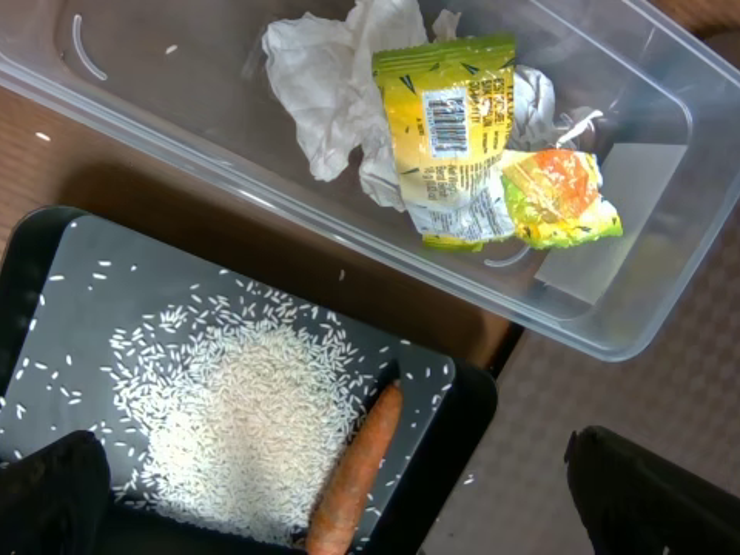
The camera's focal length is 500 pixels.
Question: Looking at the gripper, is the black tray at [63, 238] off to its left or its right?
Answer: Relative to my fingers, the black tray at [63, 238] is on my left.

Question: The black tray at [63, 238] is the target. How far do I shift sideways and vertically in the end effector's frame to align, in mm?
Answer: To line the gripper up with the black tray at [63, 238] in its own frame, it should move 143 millimetres left and 26 millimetres down.

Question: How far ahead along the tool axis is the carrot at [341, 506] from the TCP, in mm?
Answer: Moving straight along its axis, the tool tip reaches the level of the carrot at [341, 506] after 146 millimetres.

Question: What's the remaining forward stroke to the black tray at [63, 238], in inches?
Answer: Along the tool axis, the black tray at [63, 238] sits beyond the tool tip by 7.0 inches.

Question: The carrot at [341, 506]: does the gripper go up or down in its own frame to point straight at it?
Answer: In the gripper's frame, the vertical direction toward the carrot at [341, 506] is down.

